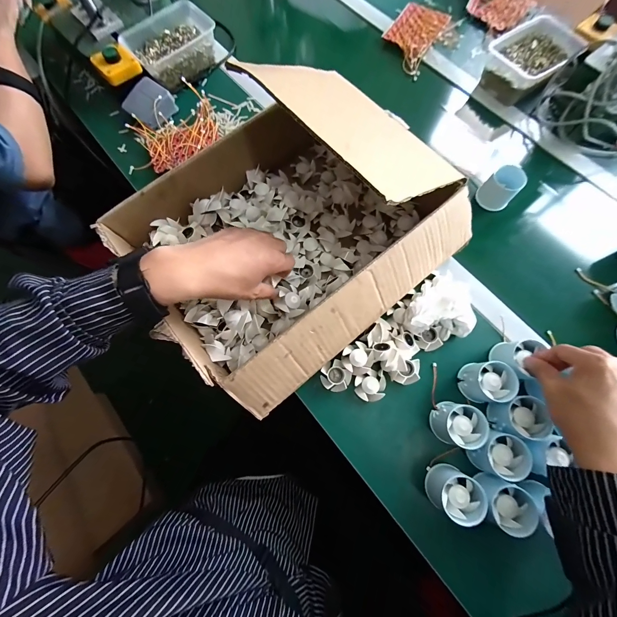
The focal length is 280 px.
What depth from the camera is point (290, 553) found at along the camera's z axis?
44.8 centimetres

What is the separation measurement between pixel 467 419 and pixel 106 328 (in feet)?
1.400

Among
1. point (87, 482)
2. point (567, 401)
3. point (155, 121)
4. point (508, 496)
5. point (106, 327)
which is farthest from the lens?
point (87, 482)

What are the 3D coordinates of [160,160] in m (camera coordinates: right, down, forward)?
(-0.279, -0.280, 0.528)

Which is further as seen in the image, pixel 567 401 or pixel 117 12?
pixel 117 12

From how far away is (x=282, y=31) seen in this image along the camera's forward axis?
1.083 m

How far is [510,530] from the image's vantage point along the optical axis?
319mm

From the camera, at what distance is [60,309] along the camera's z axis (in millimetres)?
243

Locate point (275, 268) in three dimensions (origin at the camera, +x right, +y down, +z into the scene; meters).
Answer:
(-0.038, -0.045, 0.317)

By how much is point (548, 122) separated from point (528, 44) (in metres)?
0.178

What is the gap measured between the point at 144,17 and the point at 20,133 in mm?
362

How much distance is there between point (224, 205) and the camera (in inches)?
17.94

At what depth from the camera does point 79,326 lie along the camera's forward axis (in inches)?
9.84

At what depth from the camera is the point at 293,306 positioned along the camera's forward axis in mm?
390

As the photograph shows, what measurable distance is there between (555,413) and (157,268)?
0.436 meters

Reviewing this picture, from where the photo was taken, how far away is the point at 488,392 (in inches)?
14.46

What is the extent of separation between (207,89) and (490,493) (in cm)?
86.1

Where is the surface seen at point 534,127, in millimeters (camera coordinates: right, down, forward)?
(478, -384, 591)

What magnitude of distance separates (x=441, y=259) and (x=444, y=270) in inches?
2.32

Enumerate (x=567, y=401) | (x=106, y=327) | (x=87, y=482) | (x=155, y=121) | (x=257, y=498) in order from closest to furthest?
(x=106, y=327) < (x=567, y=401) < (x=257, y=498) < (x=155, y=121) < (x=87, y=482)

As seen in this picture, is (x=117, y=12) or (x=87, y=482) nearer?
(x=117, y=12)

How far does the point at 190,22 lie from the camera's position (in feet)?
1.977

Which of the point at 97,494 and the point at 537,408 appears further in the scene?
the point at 97,494
